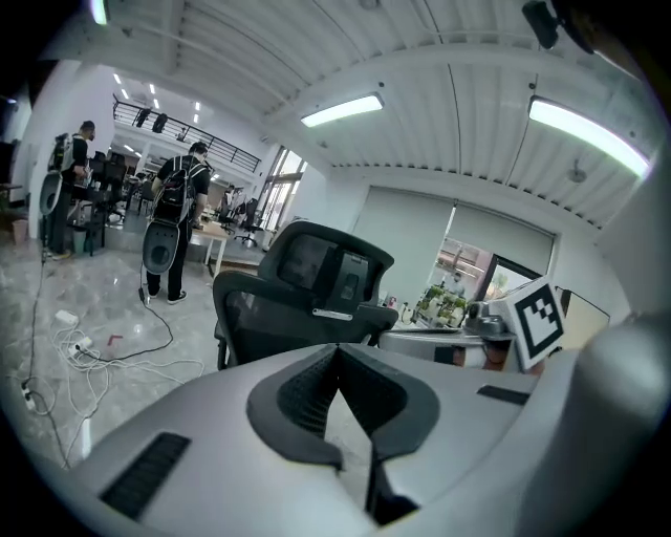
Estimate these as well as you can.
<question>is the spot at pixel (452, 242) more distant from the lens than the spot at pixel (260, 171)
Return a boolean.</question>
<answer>False</answer>
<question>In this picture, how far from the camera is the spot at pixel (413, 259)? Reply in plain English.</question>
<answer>The camera is separated from the spot at pixel (413, 259) by 8.6 feet.</answer>
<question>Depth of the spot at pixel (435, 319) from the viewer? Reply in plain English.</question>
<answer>In camera coordinates, the spot at pixel (435, 319) has a depth of 7.9 feet.</answer>
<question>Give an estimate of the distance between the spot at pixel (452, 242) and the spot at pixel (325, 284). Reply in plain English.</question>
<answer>Between the spot at pixel (452, 242) and the spot at pixel (325, 284), the distance is 9.4 feet.</answer>
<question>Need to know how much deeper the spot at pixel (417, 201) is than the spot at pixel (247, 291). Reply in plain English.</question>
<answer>The range offset of the spot at pixel (417, 201) beyond the spot at pixel (247, 291) is 7.7 feet.</answer>
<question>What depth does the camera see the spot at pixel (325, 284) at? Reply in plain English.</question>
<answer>The camera is separated from the spot at pixel (325, 284) by 1.1 feet.</answer>
